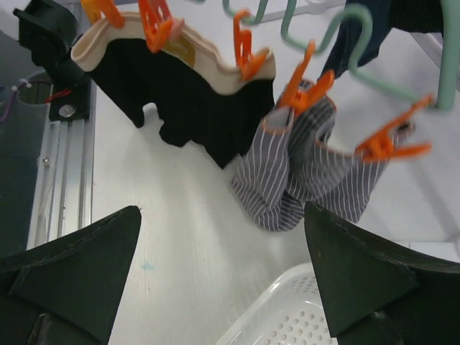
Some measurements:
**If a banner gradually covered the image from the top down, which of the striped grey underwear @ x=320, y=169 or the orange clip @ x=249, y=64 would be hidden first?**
the orange clip

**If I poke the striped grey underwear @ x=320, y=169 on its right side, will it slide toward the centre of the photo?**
yes

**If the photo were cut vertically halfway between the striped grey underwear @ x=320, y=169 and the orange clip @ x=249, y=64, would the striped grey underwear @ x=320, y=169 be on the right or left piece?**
right

